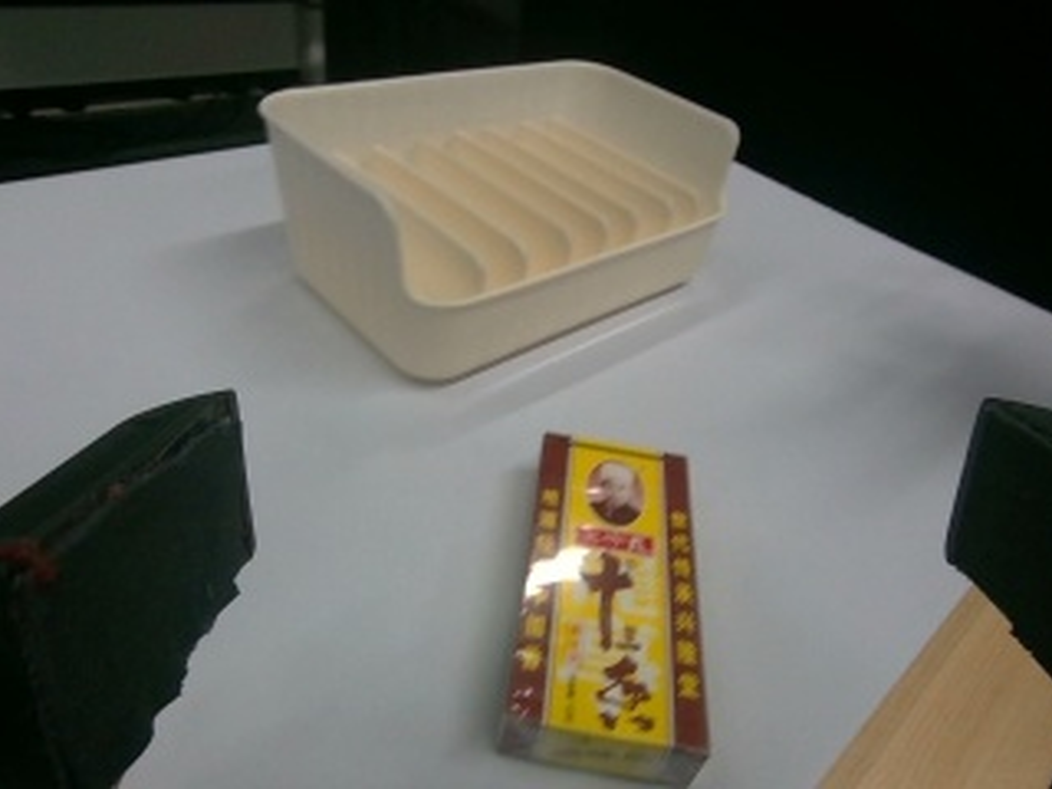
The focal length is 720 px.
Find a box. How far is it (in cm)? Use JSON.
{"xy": [606, 665], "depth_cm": 21.2}
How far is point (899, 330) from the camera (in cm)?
44.2
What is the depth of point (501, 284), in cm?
33.4
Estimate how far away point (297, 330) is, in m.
0.35
